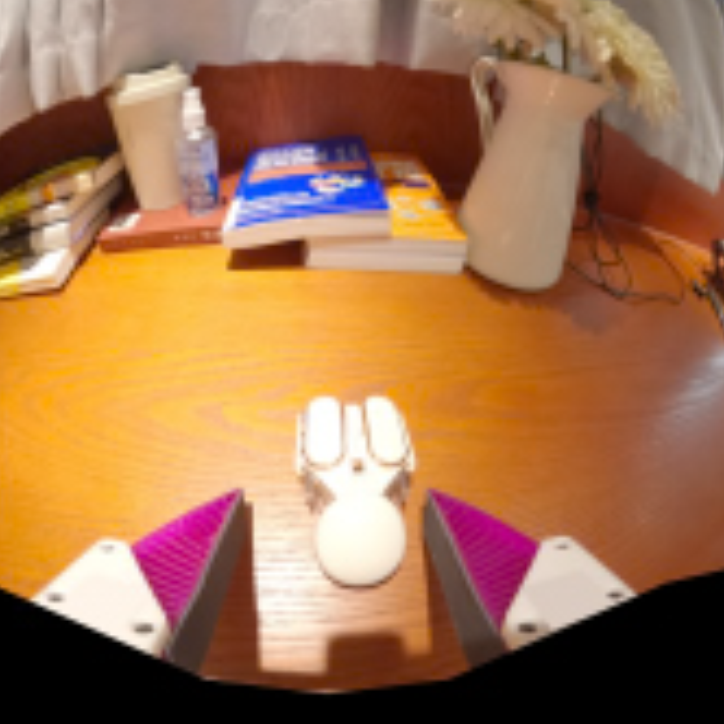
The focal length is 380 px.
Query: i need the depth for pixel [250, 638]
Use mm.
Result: Maybe 150mm.
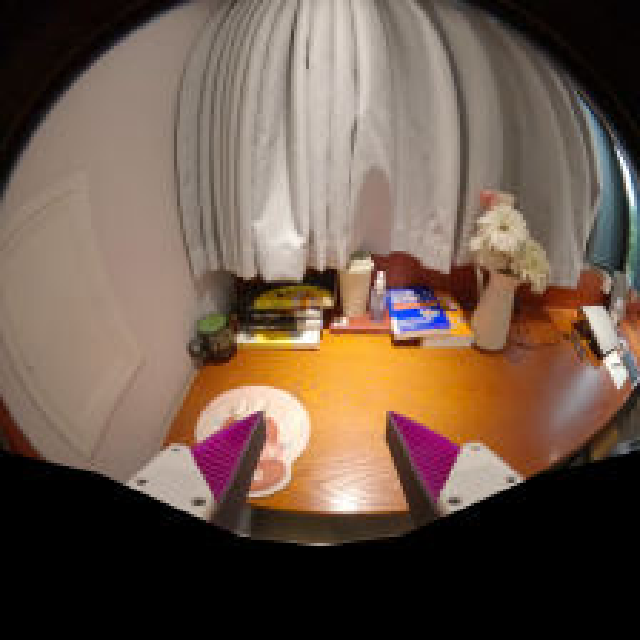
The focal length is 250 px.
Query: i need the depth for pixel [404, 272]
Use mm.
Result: Maybe 708mm.
